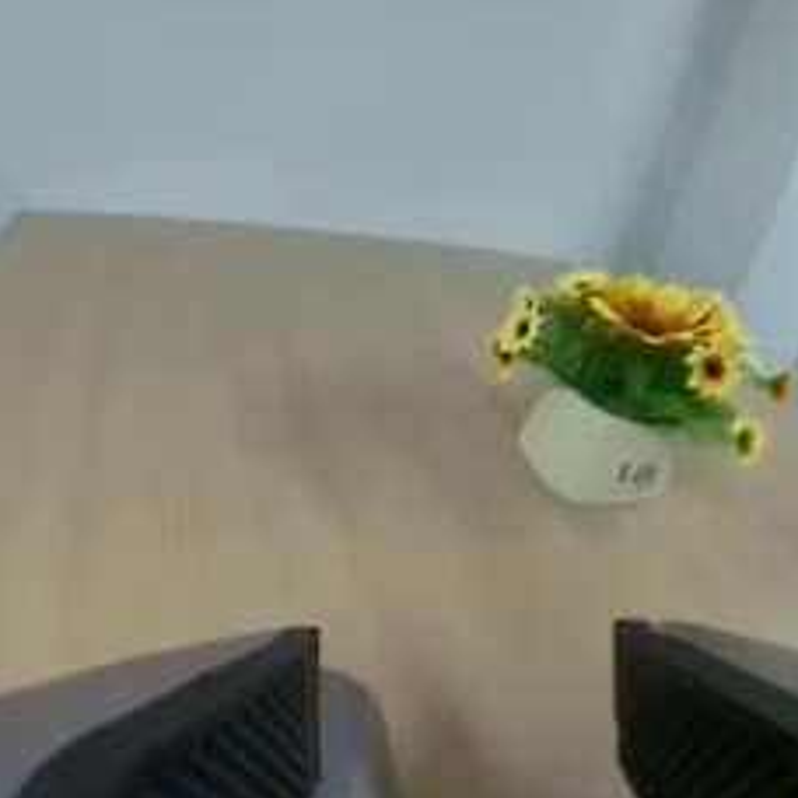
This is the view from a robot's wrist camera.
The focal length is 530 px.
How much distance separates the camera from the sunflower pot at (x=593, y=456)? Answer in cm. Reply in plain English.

Along the camera's viewing axis, the sunflower pot at (x=593, y=456) is 37.2 centimeters out.

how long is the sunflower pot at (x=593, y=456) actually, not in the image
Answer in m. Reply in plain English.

At its longest, the sunflower pot at (x=593, y=456) measures roughly 0.120 meters.

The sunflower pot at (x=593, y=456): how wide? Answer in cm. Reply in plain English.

The real width of the sunflower pot at (x=593, y=456) is roughly 7.1 centimeters.

